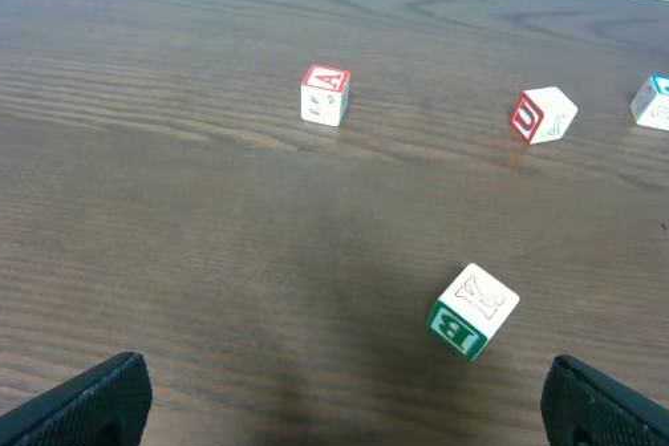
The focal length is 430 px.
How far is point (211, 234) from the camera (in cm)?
25.6
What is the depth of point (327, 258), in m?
0.252
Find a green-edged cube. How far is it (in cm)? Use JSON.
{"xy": [477, 303], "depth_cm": 20.6}
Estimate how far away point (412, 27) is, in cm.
43.5
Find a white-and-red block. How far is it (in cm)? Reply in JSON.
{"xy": [544, 112], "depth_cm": 31.0}
